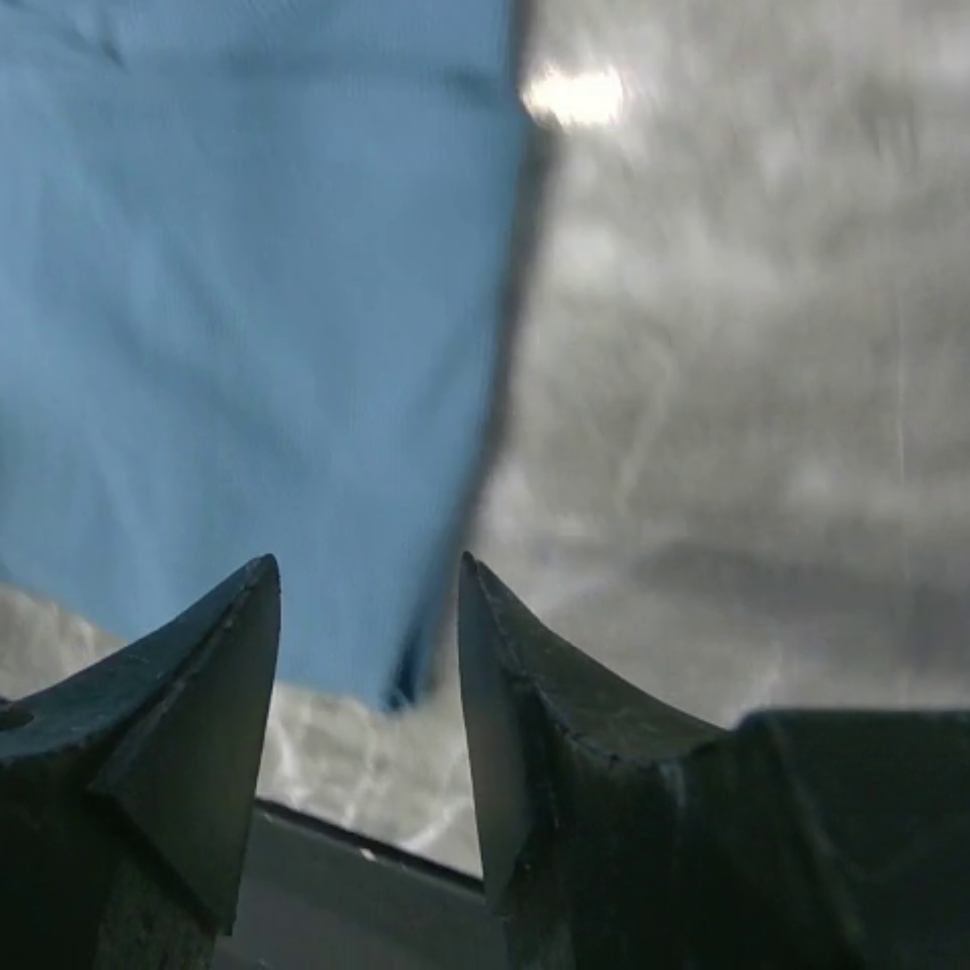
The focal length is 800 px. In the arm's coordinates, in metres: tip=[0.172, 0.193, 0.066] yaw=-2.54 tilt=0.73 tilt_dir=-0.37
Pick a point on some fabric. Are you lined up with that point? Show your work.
Fabric: pixel (190, 237)
Going straight down, the gripper lands at: (469, 502)
Gap right in the image ≈ -0.078 m
Gap up in the image ≈ 0.062 m
Image right, in the arm's axes = (cos(yaw), sin(yaw)) = (cos(-2.54), sin(-2.54)) = (-0.824, -0.566)
Image up, in the arm's axes = (-sin(yaw), cos(yaw)) = (0.566, -0.824)
Move = gap right × image right + gap up × image up = -0.078 × (-0.824, -0.566) + 0.062 × (0.566, -0.824) = (0.099, -0.007) m
Target = tip + move = (0.172, 0.193) + (0.099, -0.007) = (0.271, 0.186) m
Length of the move = √(0.099² + (-0.007)²) = 0.099 m
Lined up (within 0.02 m)? 0.099 ≥ 0.02, so no
